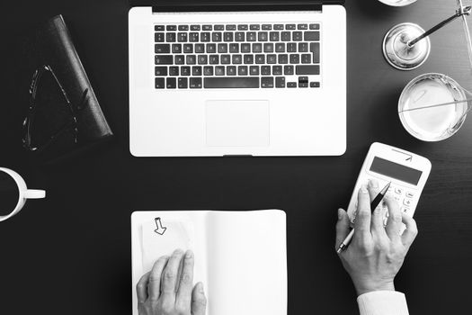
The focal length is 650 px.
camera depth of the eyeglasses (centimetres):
108.5
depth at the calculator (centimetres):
108.4
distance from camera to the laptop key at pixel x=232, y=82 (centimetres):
107.4
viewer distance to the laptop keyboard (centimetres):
107.3
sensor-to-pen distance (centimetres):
106.3
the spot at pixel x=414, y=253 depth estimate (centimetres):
110.1
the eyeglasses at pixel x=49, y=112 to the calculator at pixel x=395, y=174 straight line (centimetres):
58.2
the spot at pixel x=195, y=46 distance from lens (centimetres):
107.5
